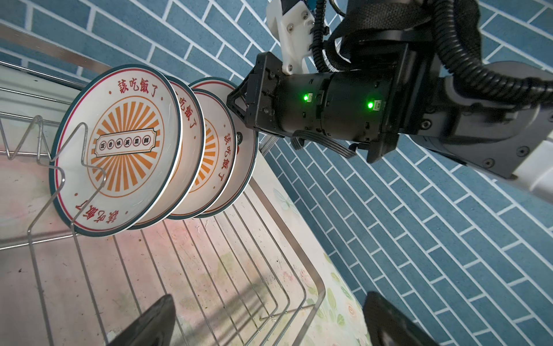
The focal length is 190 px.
The spot at column 293, row 81 or the spot at column 124, row 203: which one is nearer the camera? Return JSON.
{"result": "spot at column 293, row 81"}
I need to know which is nearer the camera, the spot at column 442, row 139 or the spot at column 259, row 18. Return JSON.
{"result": "spot at column 442, row 139"}
Tell me the distance from the viewpoint to the spot at column 163, row 67. In inches, please. Return JSON.
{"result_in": 16.8}
